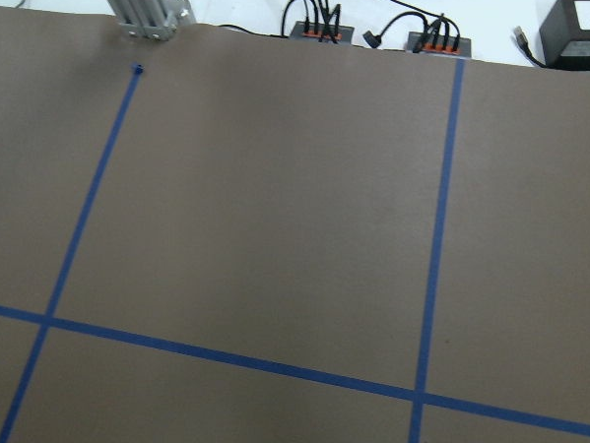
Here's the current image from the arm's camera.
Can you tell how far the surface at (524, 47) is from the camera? 0.674 meters
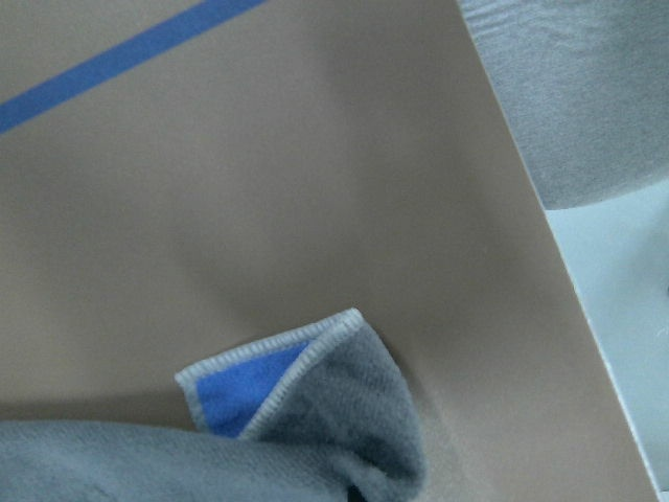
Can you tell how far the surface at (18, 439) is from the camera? 0.190 meters
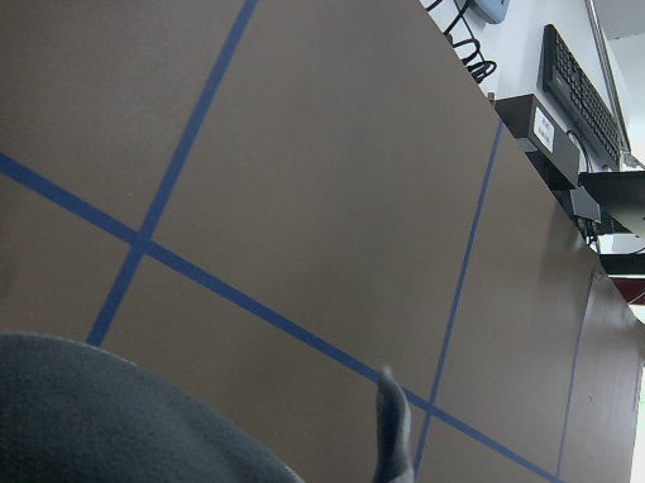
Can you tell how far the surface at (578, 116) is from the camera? 1.233 meters
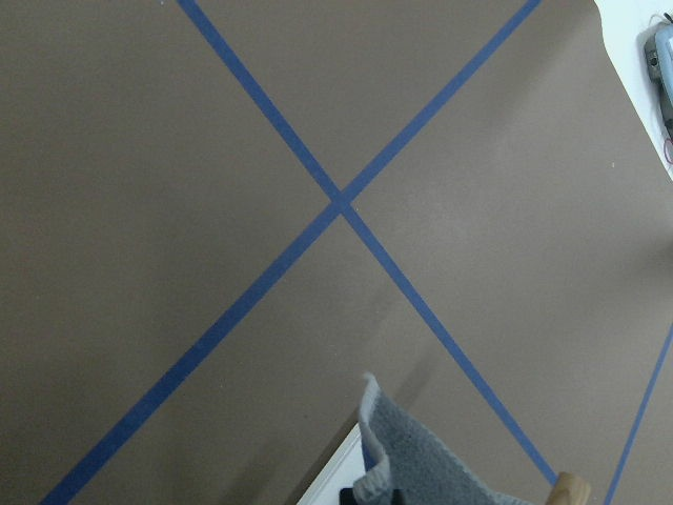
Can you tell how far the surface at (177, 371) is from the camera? 0.266 meters
